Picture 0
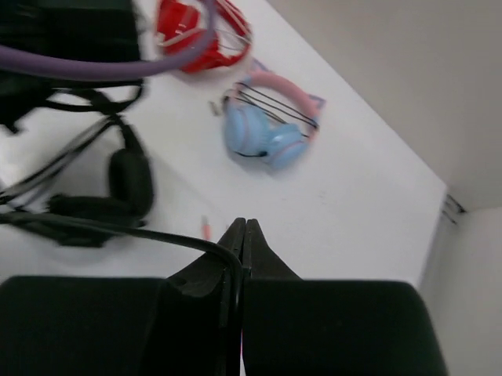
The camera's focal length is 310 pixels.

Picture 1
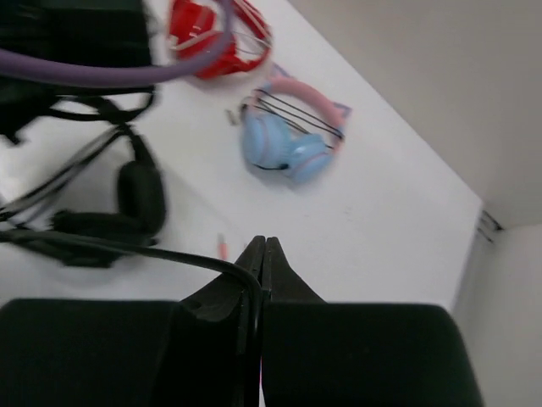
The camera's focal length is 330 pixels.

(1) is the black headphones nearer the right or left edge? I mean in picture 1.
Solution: Left
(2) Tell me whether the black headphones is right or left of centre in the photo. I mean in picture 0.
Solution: Left
